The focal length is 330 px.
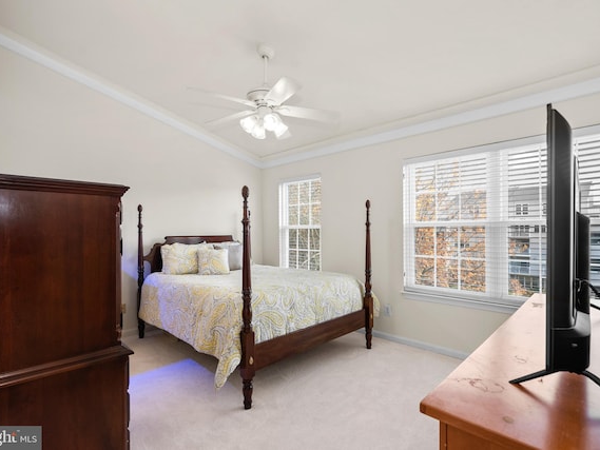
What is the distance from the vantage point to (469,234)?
3082mm

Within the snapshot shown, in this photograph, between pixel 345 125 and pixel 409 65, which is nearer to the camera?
pixel 409 65

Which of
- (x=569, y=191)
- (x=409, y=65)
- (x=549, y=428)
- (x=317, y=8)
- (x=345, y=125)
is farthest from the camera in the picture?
(x=345, y=125)

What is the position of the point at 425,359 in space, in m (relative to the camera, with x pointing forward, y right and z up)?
(3.07, 1.18, -1.27)

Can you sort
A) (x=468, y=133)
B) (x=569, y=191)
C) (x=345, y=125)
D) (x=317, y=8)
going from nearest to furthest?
(x=569, y=191)
(x=317, y=8)
(x=468, y=133)
(x=345, y=125)

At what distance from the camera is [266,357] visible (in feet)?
8.10

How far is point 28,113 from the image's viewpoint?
130 inches

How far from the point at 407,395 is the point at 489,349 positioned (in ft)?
5.15

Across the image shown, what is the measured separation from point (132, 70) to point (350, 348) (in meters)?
3.62

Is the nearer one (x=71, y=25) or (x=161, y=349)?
(x=71, y=25)

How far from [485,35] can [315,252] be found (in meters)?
3.01

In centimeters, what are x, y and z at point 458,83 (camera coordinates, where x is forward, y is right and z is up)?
(271, 131, 117)

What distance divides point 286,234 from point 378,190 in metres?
1.72

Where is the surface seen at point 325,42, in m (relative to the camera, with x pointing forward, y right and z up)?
(2.46, 0.19, 1.37)

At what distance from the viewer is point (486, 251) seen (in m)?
2.97

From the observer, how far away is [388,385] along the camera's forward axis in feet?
8.53

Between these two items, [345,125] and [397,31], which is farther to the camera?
[345,125]

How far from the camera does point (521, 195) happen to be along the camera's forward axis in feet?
9.10

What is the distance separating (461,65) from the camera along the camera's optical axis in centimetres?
248

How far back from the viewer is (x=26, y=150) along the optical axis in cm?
328

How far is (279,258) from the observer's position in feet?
16.3

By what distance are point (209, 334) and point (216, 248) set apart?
180cm

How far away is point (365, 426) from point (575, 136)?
2668 millimetres
